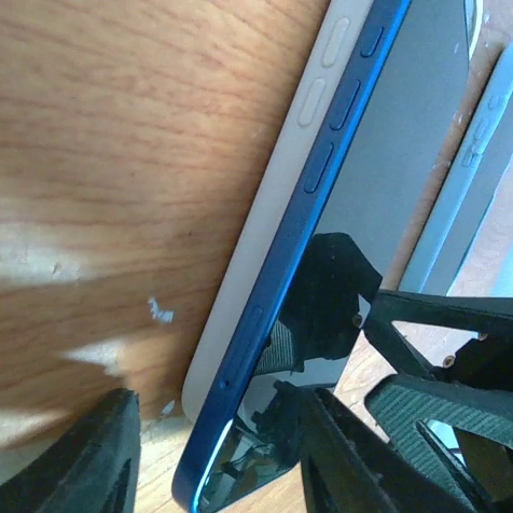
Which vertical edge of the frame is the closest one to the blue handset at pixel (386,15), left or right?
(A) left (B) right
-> B
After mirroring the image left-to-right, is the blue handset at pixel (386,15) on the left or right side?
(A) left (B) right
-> A
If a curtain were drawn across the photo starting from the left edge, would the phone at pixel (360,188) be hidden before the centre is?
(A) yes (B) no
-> B
